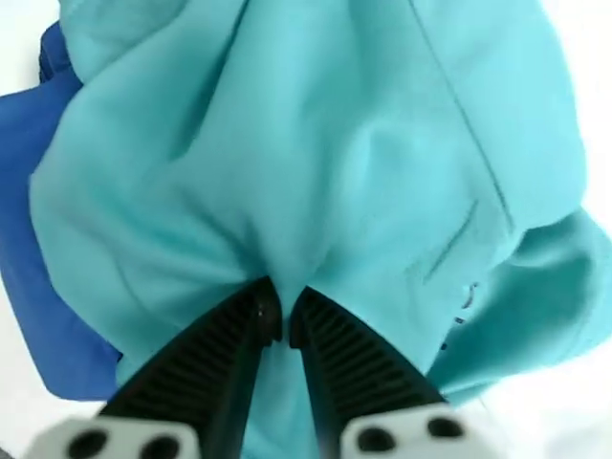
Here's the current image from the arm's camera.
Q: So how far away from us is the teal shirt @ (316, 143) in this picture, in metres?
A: The depth is 0.129 metres.
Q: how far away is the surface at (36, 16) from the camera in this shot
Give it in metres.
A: 0.226 metres, roughly.
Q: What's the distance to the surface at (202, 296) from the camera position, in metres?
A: Roughly 0.143 metres from the viewpoint.
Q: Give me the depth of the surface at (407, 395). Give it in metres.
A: Roughly 0.085 metres.
